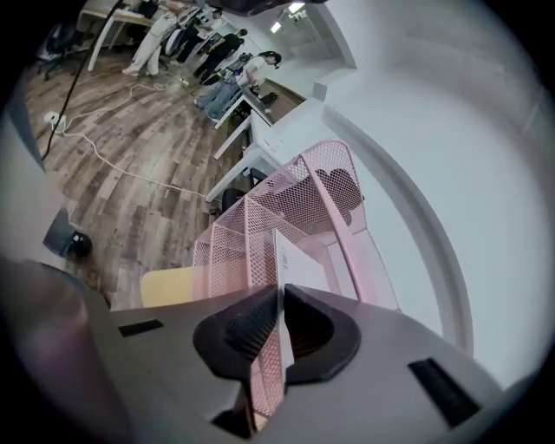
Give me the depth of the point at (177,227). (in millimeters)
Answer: 831 mm
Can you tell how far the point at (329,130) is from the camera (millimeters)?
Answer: 1319 mm
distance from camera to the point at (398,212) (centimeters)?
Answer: 74.8 cm
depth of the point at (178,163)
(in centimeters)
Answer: 102.4 cm
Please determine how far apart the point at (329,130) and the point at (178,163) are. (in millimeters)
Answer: 1694 mm
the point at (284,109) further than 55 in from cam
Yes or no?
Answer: yes
